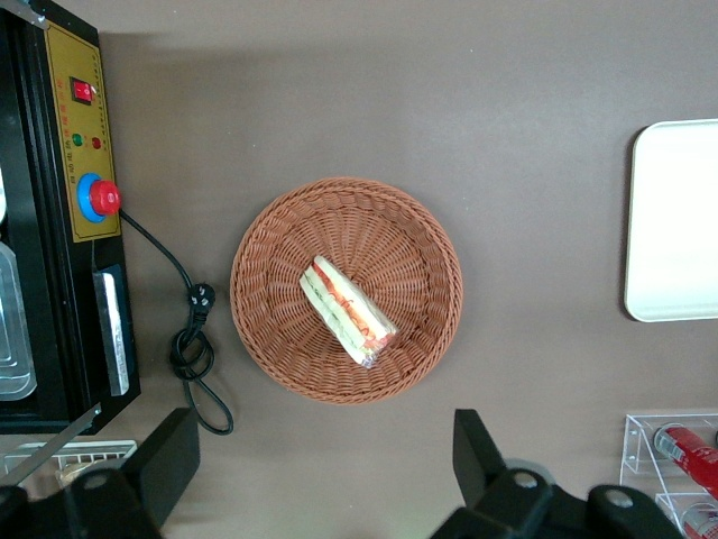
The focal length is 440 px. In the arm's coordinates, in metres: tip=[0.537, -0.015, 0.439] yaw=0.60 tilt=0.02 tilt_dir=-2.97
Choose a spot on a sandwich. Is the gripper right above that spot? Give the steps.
Sandwich: at (347, 312)
Where the gripper would land: (357, 265)
Error right in the picture ≈ -0.010 m
Error up in the picture ≈ -0.046 m
Picture right, in the arm's axes = (cos(yaw), sin(yaw)) = (cos(0.60), sin(0.60)) = (0.825, 0.565)
Picture up, in the arm's axes = (-sin(yaw), cos(yaw)) = (-0.565, 0.825)
Move = error right × picture right + error up × picture up = -0.010 × (0.825, 0.565) + (-0.046) × (-0.565, 0.825) = (0.018, -0.044) m
Target = tip + move = (0.537, -0.015) + (0.018, -0.044) = (0.555, -0.059) m
Length of the move = √(0.018² + (-0.044)²) = 0.048 m
Lined up (within 0.02 m)? 0.048 ≥ 0.02, so no
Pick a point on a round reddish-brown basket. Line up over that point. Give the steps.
Round reddish-brown basket: at (269, 326)
Where the gripper would land: (357, 265)
Error right in the picture ≈ -0.119 m
Error up in the picture ≈ -0.082 m
Picture right, in the arm's axes = (cos(yaw), sin(yaw)) = (cos(0.60), sin(0.60)) = (0.825, 0.565)
Picture up, in the arm's axes = (-sin(yaw), cos(yaw)) = (-0.565, 0.825)
Move = error right × picture right + error up × picture up = -0.119 × (0.825, 0.565) + (-0.082) × (-0.565, 0.825) = (-0.052, -0.135) m
Target = tip + move = (0.537, -0.015) + (-0.052, -0.135) = (0.485, -0.150) m
Length of the move = √((-0.052)² + (-0.135)²) = 0.145 m
Lined up to begin with (within 0.02 m)? 0.145 ≥ 0.02, so no
